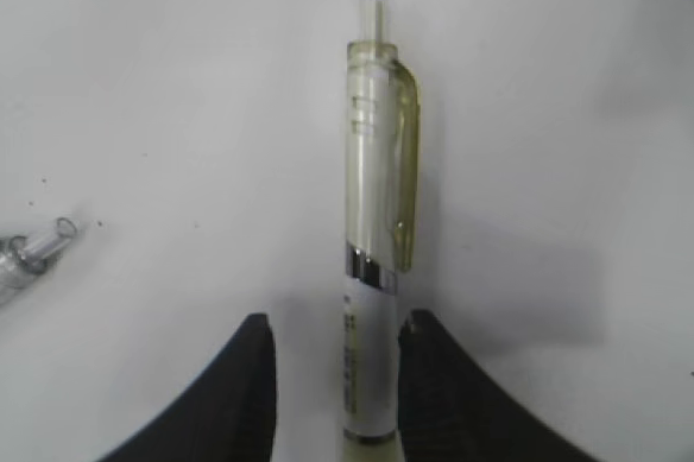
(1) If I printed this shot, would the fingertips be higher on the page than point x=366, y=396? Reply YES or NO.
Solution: YES.
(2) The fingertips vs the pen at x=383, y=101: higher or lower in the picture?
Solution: Lower.
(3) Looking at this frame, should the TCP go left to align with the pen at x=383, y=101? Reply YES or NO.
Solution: NO.
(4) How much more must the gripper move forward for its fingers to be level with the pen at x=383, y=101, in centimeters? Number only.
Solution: 2.1
